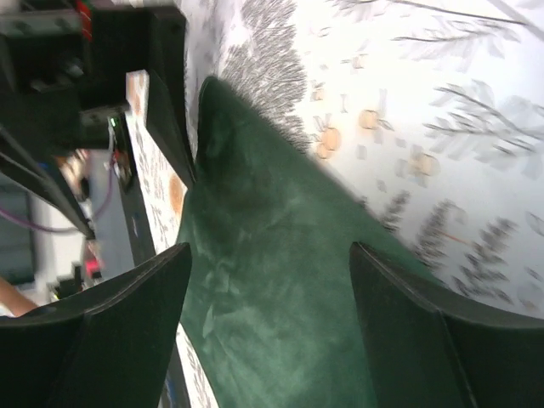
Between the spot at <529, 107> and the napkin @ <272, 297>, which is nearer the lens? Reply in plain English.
Out of the napkin @ <272, 297> and the spot at <529, 107>, closest to the camera is the spot at <529, 107>.
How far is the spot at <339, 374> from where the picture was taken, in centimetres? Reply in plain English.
From the viewpoint of this photo, the spot at <339, 374> is 17.0 cm away.
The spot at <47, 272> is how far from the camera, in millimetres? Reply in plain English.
The depth of the spot at <47, 272> is 2025 mm.
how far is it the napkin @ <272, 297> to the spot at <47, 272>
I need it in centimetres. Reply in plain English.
The vector from the napkin @ <272, 297> to the spot at <47, 272> has a length of 230.3 cm.
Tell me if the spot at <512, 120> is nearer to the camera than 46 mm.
no
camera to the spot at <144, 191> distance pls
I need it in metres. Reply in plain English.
The spot at <144, 191> has a depth from the camera of 0.445 m.
